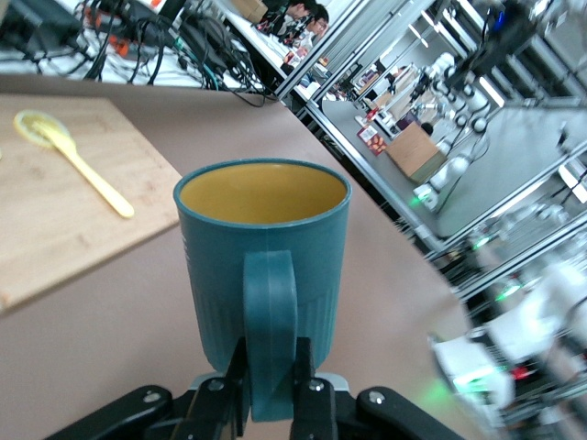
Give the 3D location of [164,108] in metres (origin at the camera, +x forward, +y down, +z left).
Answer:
(0.734, -0.239, 0.273)

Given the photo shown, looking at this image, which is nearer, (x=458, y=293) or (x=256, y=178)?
(x=256, y=178)

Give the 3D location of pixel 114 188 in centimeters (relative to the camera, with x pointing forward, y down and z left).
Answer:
(46.0, -4.6, 23.7)

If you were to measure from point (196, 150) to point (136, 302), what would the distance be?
400mm

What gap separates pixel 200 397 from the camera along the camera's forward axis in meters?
0.111

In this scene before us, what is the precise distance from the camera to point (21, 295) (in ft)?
0.998

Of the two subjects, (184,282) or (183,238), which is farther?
(184,282)

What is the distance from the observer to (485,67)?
0.746 meters

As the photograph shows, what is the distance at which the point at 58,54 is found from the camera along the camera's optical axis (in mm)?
574

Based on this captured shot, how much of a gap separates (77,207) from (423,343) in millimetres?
850

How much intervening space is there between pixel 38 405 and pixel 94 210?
8.43 inches

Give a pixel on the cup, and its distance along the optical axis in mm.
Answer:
[264,266], 126 mm

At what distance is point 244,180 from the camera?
0.621 feet

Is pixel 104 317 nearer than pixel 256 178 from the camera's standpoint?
No

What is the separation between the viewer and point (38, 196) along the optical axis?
0.374 metres

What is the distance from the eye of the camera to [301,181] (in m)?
0.196

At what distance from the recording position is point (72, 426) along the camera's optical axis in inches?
3.77

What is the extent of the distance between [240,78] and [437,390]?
115.8cm
